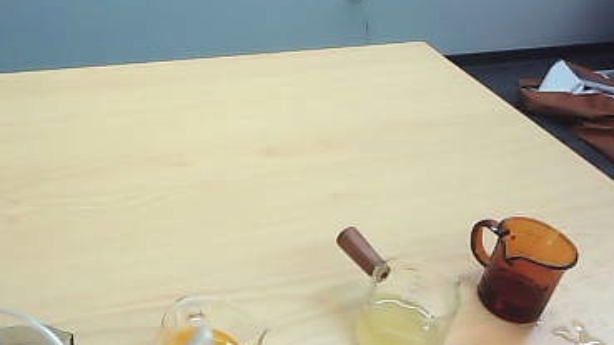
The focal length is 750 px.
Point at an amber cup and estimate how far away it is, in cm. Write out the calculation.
Location: (524, 269)
Edge pixels: (483, 305), (540, 222)
Apparent size = sqrt((540 - 483)**2 + (305 - 222)**2) = 101 px
Actual size ~ 7.9 cm
Distance = focal length * actual size / apparent size = 750 * 7.9 / 101 = 58.7 cm
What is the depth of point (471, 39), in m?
2.827
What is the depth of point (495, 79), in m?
2.884
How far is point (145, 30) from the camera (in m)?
2.171
